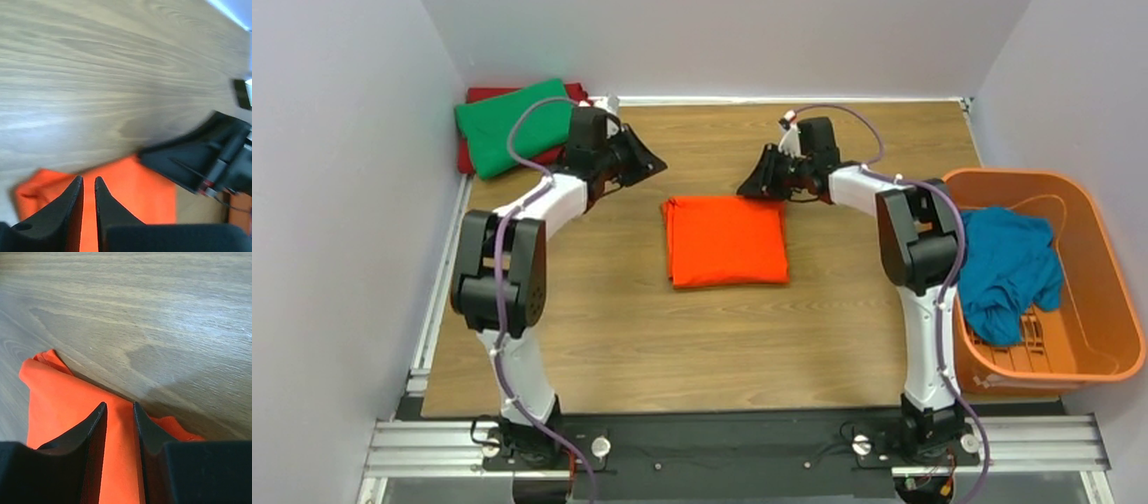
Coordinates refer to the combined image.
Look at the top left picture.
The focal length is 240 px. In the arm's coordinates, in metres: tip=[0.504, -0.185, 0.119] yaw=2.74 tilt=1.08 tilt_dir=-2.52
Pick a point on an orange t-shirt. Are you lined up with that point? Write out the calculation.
Orange t-shirt: pixel (133, 197)
Where the gripper would land if lowered vertically: (18, 170)
Gap right in the picture ~ 0.149 m
Gap up in the picture ~ -0.044 m
Picture right, in the arm's axes = (cos(yaw), sin(yaw)) = (cos(2.74), sin(2.74)) = (-0.920, 0.391)
Picture up, in the arm's axes = (-sin(yaw), cos(yaw)) = (-0.391, -0.920)
Move = gap right * picture right + gap up * picture up = 0.149 * (-0.920, 0.391) + (-0.044) * (-0.391, -0.920) = (-0.120, 0.099) m
Target = tip + move = (0.504, -0.185) + (-0.120, 0.099) = (0.384, -0.086) m
Distance to move = sqrt((-0.120)**2 + 0.099**2) = 0.156 m
Lined up (within 0.02 m)? 0.156 >= 0.02, so no
